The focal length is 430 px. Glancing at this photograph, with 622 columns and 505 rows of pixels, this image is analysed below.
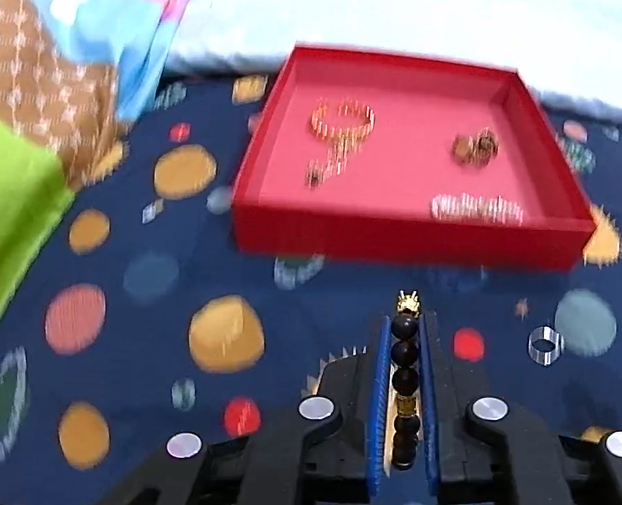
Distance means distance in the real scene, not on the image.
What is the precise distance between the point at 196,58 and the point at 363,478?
1.531 feet

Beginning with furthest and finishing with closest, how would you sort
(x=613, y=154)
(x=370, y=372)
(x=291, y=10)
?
(x=291, y=10), (x=613, y=154), (x=370, y=372)

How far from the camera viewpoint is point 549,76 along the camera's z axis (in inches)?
16.72

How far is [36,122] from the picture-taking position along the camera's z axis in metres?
0.313

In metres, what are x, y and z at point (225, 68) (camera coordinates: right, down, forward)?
(-0.101, -0.197, 0.442)

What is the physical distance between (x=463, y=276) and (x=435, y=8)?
1.526 ft

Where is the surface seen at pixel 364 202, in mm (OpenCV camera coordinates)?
(40, -38, 326)

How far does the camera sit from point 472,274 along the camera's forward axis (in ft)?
0.915

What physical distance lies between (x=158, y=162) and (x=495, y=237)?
0.925 ft

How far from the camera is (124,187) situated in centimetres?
34.2

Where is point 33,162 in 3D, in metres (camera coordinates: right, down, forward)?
(-0.229, -0.063, 0.293)

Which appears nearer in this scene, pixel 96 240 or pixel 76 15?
pixel 96 240

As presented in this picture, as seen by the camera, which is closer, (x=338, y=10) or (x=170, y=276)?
(x=170, y=276)

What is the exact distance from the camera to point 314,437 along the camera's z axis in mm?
74

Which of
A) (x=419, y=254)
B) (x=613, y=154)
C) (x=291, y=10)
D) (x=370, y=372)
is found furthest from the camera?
(x=291, y=10)

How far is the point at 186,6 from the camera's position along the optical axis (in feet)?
1.637

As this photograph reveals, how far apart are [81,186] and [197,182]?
11.2 cm

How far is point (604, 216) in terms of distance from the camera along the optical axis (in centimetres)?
31.6

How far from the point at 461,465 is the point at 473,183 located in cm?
31.6

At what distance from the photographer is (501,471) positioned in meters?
0.060

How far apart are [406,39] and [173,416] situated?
457 mm

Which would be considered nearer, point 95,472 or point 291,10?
point 95,472

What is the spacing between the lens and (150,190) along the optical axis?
34.0 cm
